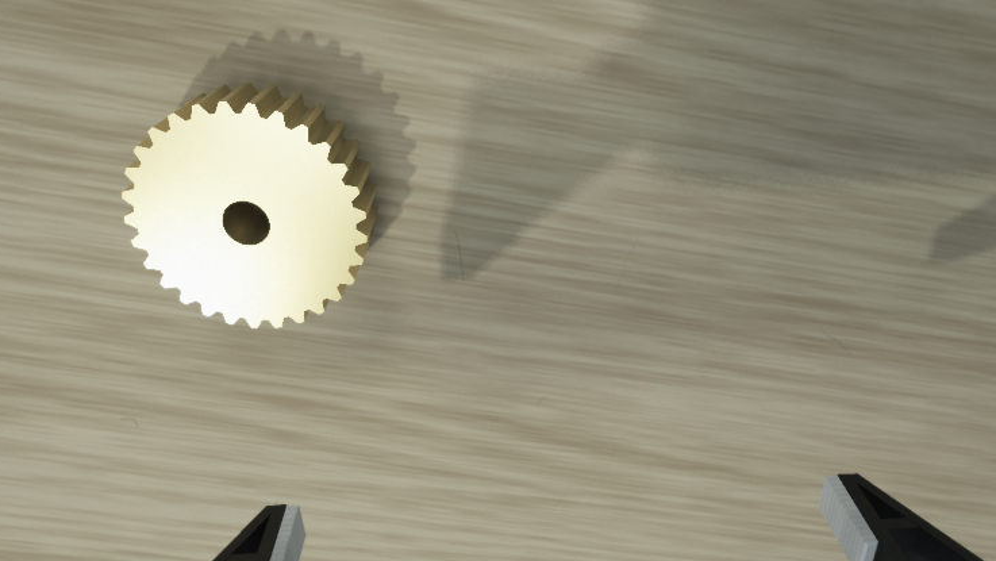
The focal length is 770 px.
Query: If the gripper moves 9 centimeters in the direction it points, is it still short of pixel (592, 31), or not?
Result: No
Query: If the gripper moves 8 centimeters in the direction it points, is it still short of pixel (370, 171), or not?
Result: No
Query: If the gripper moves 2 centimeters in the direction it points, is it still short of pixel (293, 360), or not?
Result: Yes
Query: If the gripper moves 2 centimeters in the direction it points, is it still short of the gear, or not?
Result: Yes
